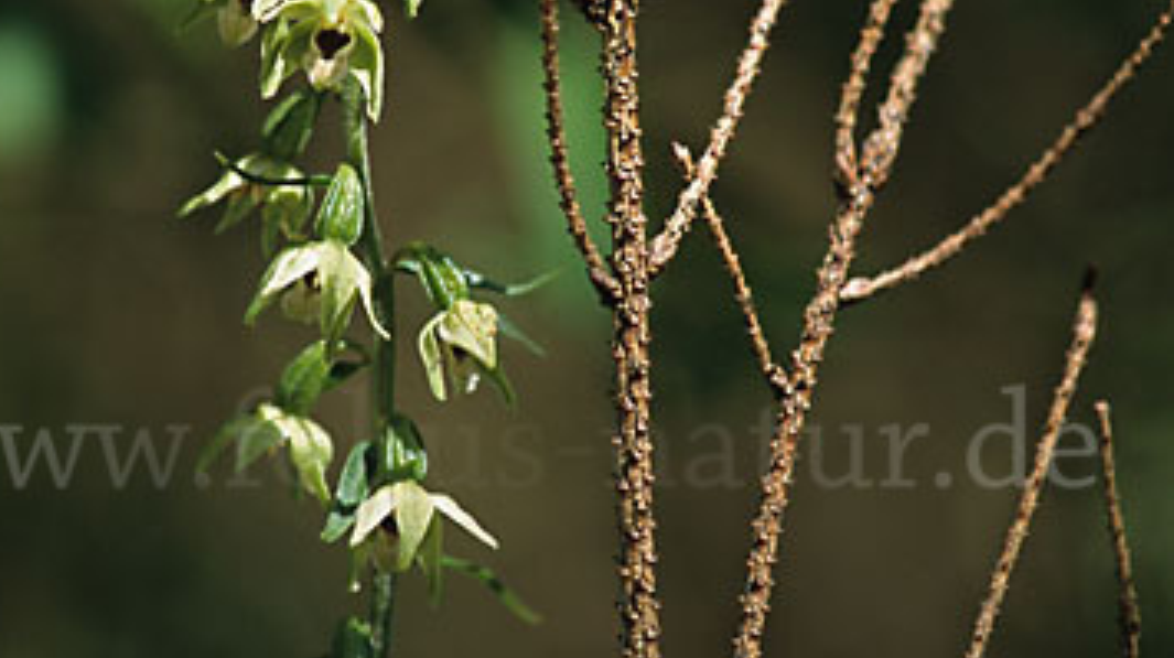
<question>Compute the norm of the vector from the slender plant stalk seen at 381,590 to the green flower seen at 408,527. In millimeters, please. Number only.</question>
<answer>14</answer>
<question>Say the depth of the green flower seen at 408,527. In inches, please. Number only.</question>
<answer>15.7</answer>
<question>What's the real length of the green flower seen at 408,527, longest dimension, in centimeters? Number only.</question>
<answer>1.7</answer>
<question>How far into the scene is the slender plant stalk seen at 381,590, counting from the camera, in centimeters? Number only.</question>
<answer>40.8</answer>
